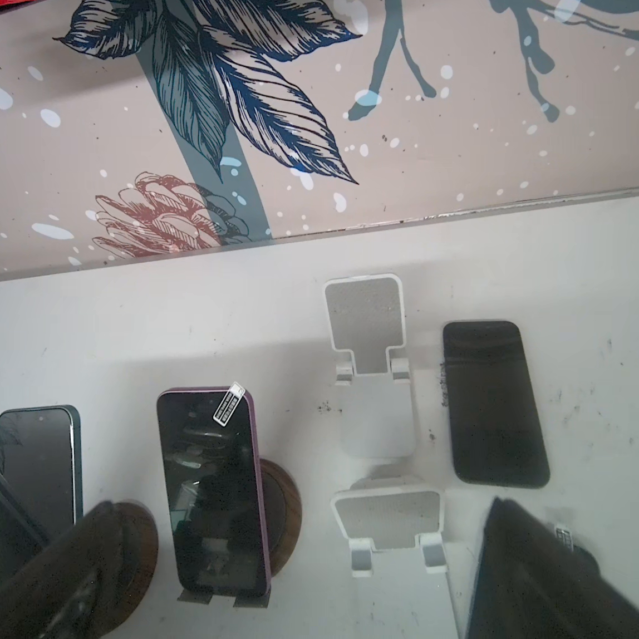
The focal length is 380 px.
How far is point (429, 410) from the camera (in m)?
0.35
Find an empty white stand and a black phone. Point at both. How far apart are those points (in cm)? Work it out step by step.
Empty white stand: at (388, 526), depth ≈ 24.1 cm
Black phone: at (492, 403), depth ≈ 33.7 cm
Difference in the image plane ≈ 12.4 cm
Depth difference = 33.7 - 24.1 = 9.6 cm
Straight-line distance = sqrt(difference in the image plane^2 + depth difference^2) = sqrt(12.4^2 + 9.6^2) = 15.7 cm
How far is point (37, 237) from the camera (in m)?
0.63
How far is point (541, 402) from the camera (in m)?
0.33
